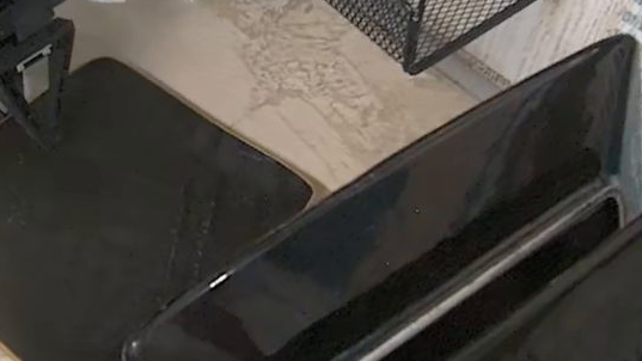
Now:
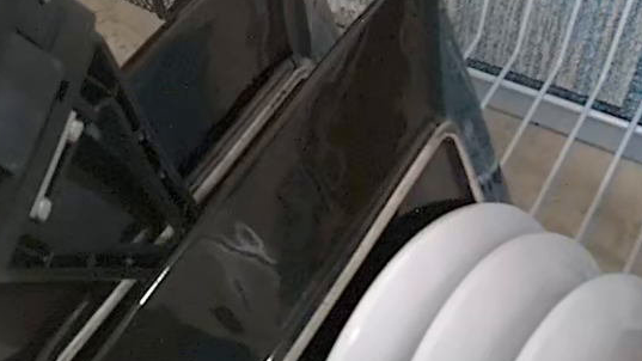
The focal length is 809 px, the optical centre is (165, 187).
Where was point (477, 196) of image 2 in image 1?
out of view
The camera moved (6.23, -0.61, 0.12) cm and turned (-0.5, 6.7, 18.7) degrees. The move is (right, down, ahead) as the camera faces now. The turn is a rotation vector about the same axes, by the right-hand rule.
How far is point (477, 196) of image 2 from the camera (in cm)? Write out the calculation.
Match in image 1: out of view, so can't triangulate
Depth ~ 27.5 cm
